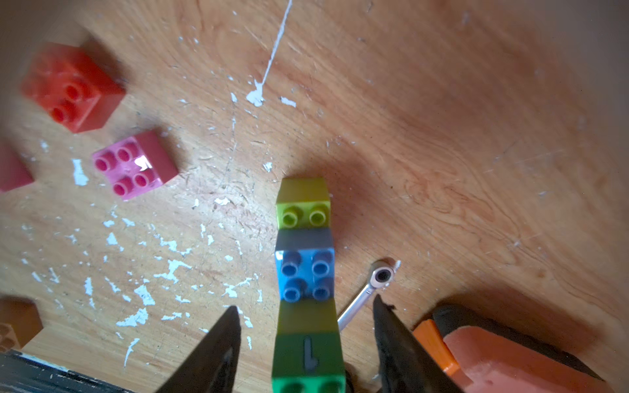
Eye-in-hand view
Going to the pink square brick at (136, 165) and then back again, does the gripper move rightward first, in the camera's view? no
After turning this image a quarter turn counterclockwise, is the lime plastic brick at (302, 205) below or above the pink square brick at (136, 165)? above
